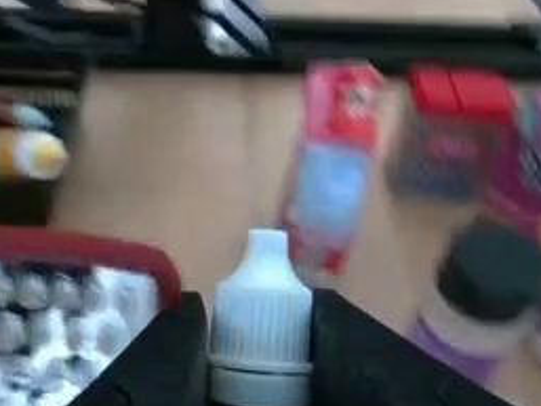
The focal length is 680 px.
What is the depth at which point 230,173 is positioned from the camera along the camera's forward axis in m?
0.52

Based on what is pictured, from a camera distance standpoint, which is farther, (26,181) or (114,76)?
(114,76)

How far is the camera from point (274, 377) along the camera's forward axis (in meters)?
0.10

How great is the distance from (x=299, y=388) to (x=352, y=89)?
304 mm

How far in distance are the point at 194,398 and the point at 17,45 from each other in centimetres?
49.4

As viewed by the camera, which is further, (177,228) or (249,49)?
(249,49)

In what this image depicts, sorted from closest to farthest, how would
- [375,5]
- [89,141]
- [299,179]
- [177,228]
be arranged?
[299,179], [177,228], [89,141], [375,5]

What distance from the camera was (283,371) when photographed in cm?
9.6

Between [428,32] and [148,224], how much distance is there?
0.36 meters

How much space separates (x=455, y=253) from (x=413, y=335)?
0.197ft

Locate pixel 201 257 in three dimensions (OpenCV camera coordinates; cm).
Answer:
(-4.7, 3.6, 45.1)

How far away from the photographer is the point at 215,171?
0.51m

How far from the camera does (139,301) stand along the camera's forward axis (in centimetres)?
28.1

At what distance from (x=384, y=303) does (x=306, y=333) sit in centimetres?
35.4

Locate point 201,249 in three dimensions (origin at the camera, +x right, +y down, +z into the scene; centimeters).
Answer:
(-4.8, 3.1, 45.6)

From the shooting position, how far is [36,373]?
0.25m

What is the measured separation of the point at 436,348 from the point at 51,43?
39.4 cm

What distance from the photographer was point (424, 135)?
480mm

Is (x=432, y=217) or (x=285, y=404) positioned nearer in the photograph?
(x=285, y=404)

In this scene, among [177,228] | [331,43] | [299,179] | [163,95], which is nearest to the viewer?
[299,179]

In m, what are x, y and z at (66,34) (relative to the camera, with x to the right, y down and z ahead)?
(-0.189, -0.156, 0.608)

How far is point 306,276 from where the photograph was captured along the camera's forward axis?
413mm

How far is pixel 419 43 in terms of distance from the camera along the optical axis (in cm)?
65.5
